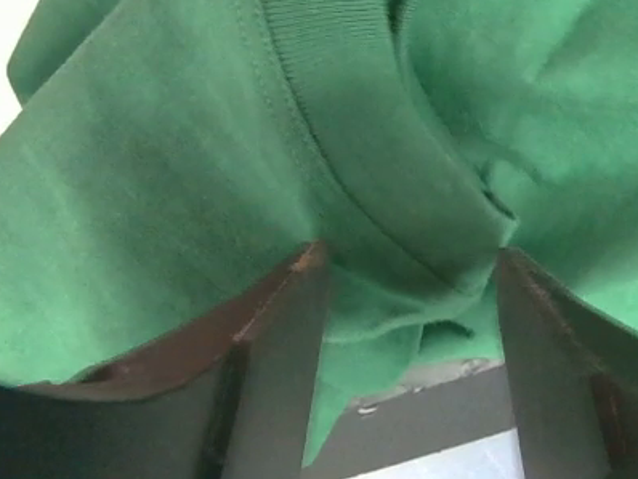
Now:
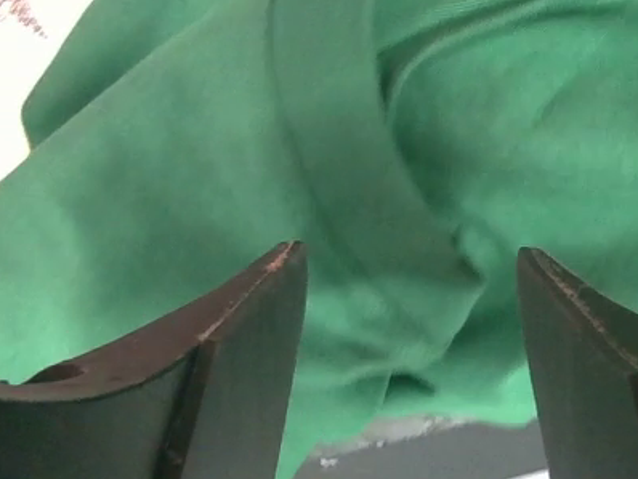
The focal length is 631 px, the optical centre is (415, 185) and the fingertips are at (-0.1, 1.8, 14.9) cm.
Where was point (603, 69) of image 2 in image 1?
out of view
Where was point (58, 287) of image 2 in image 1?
[61, 256]
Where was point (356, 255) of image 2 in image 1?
[372, 209]
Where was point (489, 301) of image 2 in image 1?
[525, 236]
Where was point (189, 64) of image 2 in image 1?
out of view
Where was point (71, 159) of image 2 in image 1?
[59, 116]
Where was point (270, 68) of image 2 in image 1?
out of view
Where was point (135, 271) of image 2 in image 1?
[138, 233]
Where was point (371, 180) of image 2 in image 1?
[382, 123]
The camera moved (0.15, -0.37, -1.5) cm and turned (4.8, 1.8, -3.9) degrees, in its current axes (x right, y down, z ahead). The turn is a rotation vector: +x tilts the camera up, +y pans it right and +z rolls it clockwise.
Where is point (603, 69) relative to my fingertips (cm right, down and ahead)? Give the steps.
Match in image 1: out of view, so can't triangulate
Depth by eye ≈ 17.3 cm
Right of the camera = (x − centre x) × depth ÷ focal length = (603 − 415) × 17.3 ÷ 631 = 5.2 cm
Down from the camera = (y − centre y) × depth ÷ focal length = (69 − 185) × 17.3 ÷ 631 = -3.2 cm
Offset = (right, down, depth) − fingertips = (5.2, -3.2, 17.3) − (-0.1, 1.8, 14.9) = (5.3, -5.0, 2.4) cm
Would closing now pinch that exact spot? no
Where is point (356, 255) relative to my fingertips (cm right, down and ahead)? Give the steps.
Match in image 1: (372, 209)
Lens distortion: small
Corrected for the turn = (372, 209) rotated by (-4.8, -1.8, 3.9) degrees = (348, 259)
Disparity in x = 348 − 356 = -8 px, too small to triangulate
Depth by eye ≈ 16.2 cm
Right of the camera = (x − centre x) × depth ÷ focal length = (356 − 415) × 16.2 ÷ 631 = -1.5 cm
Down from the camera = (y − centre y) × depth ÷ focal length = (255 − 185) × 16.2 ÷ 631 = 1.8 cm
Offset = (right, down, depth) − fingertips = (-1.5, 1.8, 16.2) − (-0.1, 1.8, 14.9) = (-1.4, 0.0, 1.3) cm
Would closing now pinch that exact spot? maybe
